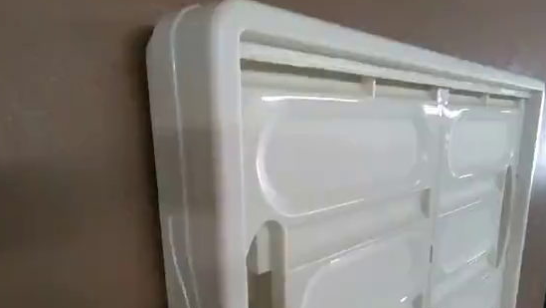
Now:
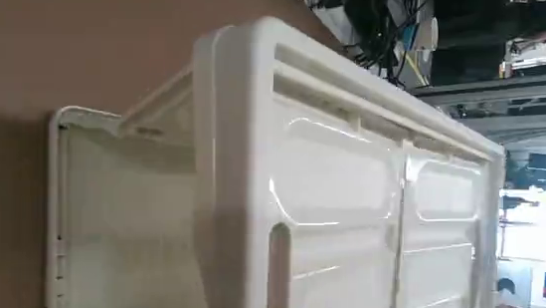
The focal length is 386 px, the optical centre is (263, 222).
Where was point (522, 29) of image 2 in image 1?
out of view
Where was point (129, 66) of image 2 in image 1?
out of view
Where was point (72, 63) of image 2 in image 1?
out of view
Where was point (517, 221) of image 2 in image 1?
out of view
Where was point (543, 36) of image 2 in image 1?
out of view
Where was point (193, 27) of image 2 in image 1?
out of view
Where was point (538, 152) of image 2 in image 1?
out of view
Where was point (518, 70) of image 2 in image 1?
out of view
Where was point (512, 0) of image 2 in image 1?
out of view
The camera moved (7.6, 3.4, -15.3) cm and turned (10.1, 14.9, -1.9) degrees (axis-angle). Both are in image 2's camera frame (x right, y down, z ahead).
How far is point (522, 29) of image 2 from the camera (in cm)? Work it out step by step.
In image 1: out of view, so can't triangulate
Depth by eye ≈ 360.4 cm
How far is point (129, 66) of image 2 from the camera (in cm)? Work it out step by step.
In image 1: out of view, so can't triangulate
Depth by eye ≈ 35.5 cm
